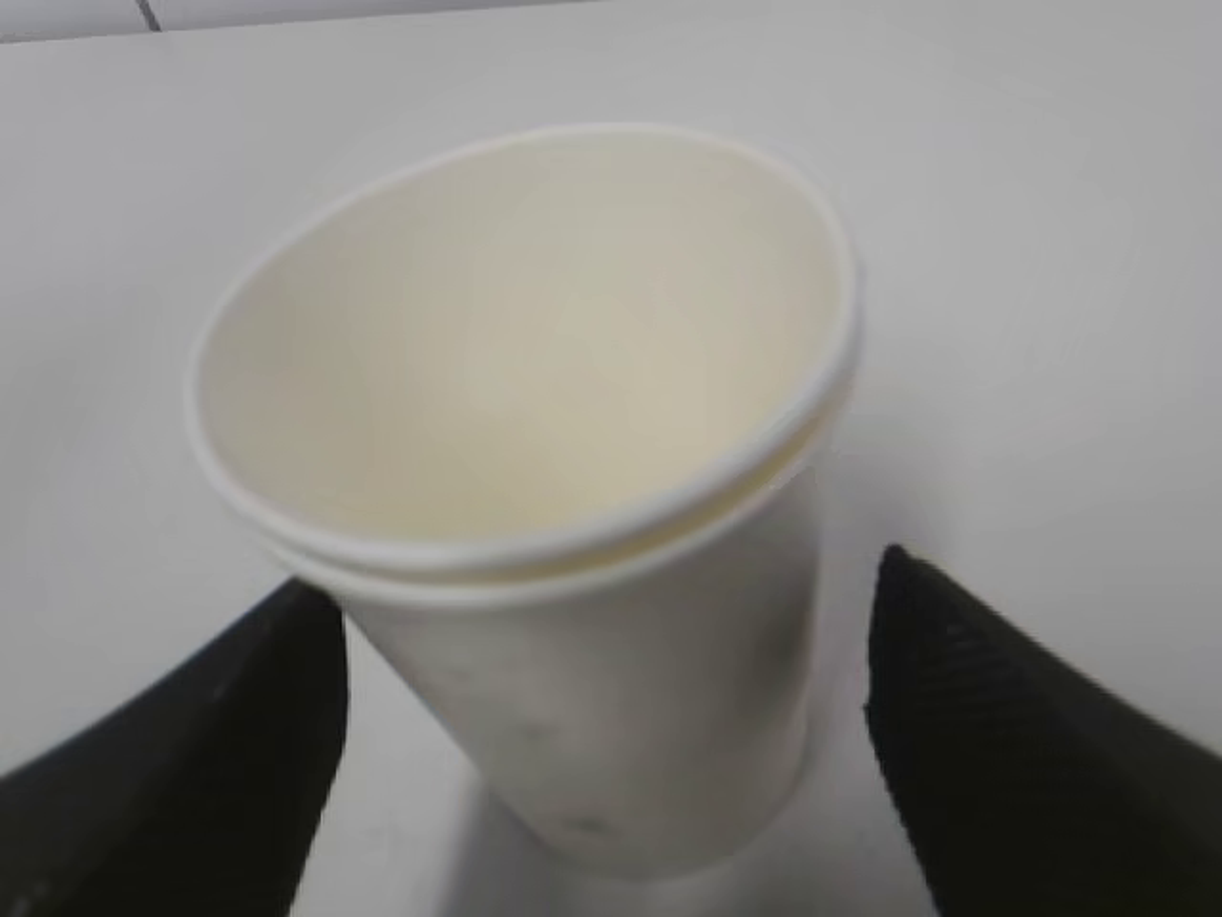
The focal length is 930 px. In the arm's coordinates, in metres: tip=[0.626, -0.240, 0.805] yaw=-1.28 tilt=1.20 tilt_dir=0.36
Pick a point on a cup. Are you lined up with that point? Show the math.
Cup: pixel (575, 480)
Where the gripper would land if lowered vertically: (647, 765)
Offset right in the image ≈ -0.005 m
Offset up in the image ≈ 0.026 m
Image right, in the arm's axes = (cos(yaw), sin(yaw)) = (cos(-1.28), sin(-1.28)) = (0.287, -0.958)
Image up, in the arm's axes = (-sin(yaw), cos(yaw)) = (0.958, 0.287)
Move = offset right · image right + offset up · image up = -0.005 · (0.287, -0.958) + 0.026 · (0.958, 0.287) = (0.023, 0.012) m
Target = tip + move = (0.626, -0.240) + (0.023, 0.012) = (0.649, -0.228) m
Length of the move = √(0.023² + 0.012²) = 0.026 m
Lined up (within 0.02 m)? 0.026 ≥ 0.02, so no
